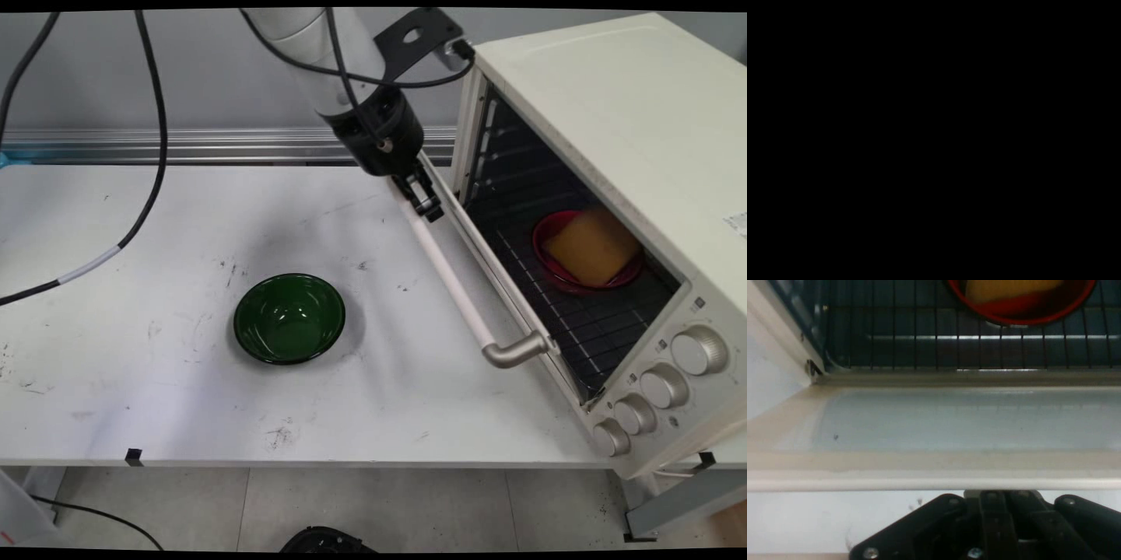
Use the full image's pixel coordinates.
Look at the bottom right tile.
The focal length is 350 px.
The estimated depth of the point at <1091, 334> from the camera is 38.7 centimetres.
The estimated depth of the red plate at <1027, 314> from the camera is 38.0 centimetres.
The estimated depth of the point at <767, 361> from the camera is 42.4 centimetres.
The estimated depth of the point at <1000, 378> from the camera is 37.9 centimetres.
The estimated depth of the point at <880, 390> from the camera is 37.3 centimetres.
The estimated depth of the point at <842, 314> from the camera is 37.8 centimetres.
